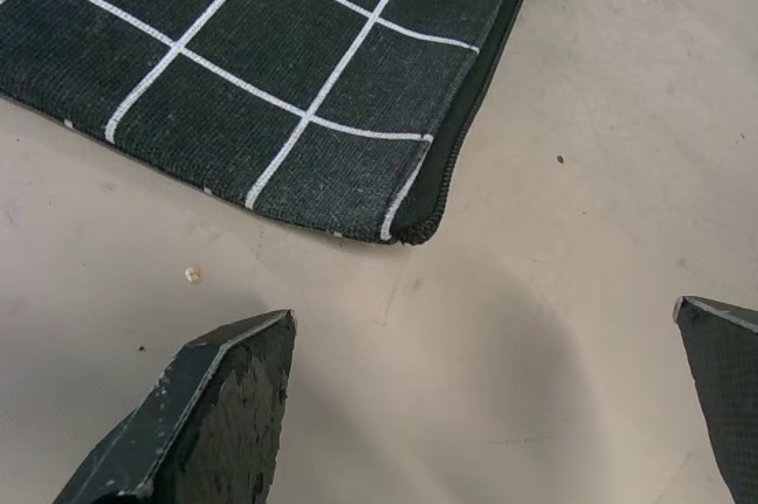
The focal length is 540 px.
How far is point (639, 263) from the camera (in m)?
0.15
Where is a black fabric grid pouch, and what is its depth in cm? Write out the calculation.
Position in the image: (311, 95)
Opposite edges: (29, 106), (477, 106)
Span in pixels = 477 - 29 = 448 px
Physical span ≈ 10.1 cm
Depth = focal length · physical span / span in pixels = 540 · 10.1 / 448 = 12.2 cm
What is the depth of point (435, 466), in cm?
11.2
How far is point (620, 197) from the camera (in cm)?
15.5
